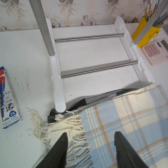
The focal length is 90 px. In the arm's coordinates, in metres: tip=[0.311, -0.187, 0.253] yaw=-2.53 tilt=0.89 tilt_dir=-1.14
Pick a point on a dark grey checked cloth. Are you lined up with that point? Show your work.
Dark grey checked cloth: pixel (86, 100)
Where the gripper would land if it went straight down: (77, 129)
Offset right in the image ≈ 0.026 m
Offset up in the image ≈ 0.088 m
Image right, in the arm's axes = (cos(yaw), sin(yaw)) = (cos(-2.53), sin(-2.53)) = (-0.819, -0.574)
Image up, in the arm's axes = (-sin(yaw), cos(yaw)) = (0.574, -0.819)
Move = offset right * image right + offset up * image up = 0.026 * (-0.819, -0.574) + 0.088 * (0.574, -0.819) = (0.029, -0.087) m
New position = tip + move = (0.311, -0.187) + (0.029, -0.087) = (0.340, -0.274) m
Length of the move = sqrt(0.029^2 + (-0.087)^2) = 0.092 m
Lined up (within 0.02 m)? 0.092 >= 0.02, so no
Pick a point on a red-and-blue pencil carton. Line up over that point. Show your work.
Red-and-blue pencil carton: pixel (3, 98)
Where the gripper would land if it went straight down: (77, 129)
Offset right in the image ≈ -0.235 m
Offset up in the image ≈ 0.082 m
Image right, in the arm's axes = (cos(yaw), sin(yaw)) = (cos(-2.53), sin(-2.53)) = (-0.819, -0.574)
Image up, in the arm's axes = (-sin(yaw), cos(yaw)) = (0.574, -0.819)
Move = offset right * image right + offset up * image up = -0.235 * (-0.819, -0.574) + 0.082 * (0.574, -0.819) = (0.240, 0.068) m
New position = tip + move = (0.311, -0.187) + (0.240, 0.068) = (0.551, -0.119) m
Length of the move = sqrt(0.240^2 + 0.068^2) = 0.249 m
Lined up before the move (within 0.02 m)? 0.249 >= 0.02, so no
